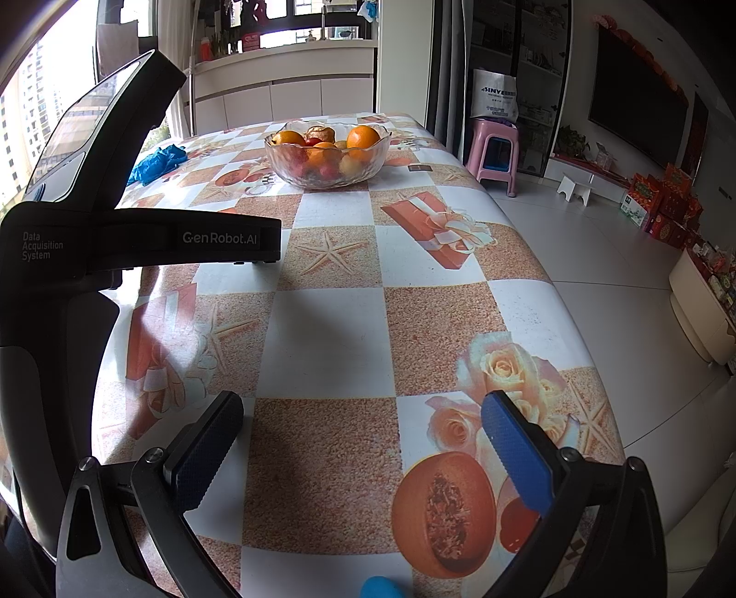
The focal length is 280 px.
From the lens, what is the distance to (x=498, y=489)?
0.279 feet

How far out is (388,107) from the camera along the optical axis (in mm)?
1183

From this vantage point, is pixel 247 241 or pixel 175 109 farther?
pixel 175 109

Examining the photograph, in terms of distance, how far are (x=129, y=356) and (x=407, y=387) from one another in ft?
0.514

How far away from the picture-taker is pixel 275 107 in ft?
4.003

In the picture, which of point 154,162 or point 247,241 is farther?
point 154,162

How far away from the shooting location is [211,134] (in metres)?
0.505

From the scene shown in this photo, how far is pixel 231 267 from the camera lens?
0.569 feet

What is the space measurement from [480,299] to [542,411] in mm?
72

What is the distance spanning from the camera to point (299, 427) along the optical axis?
10.7 centimetres

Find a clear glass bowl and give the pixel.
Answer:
[328,171]

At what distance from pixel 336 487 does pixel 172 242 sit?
104 millimetres

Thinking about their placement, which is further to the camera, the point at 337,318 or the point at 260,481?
the point at 337,318

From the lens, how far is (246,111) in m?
1.208

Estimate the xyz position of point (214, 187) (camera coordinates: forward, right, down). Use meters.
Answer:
(0.267, -0.167, -0.144)

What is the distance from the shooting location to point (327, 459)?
0.323 ft

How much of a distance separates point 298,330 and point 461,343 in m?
0.081

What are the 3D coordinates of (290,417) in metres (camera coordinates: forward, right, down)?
(0.110, -0.029, 0.043)

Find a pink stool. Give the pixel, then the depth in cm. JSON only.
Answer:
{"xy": [495, 154], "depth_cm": 134.9}
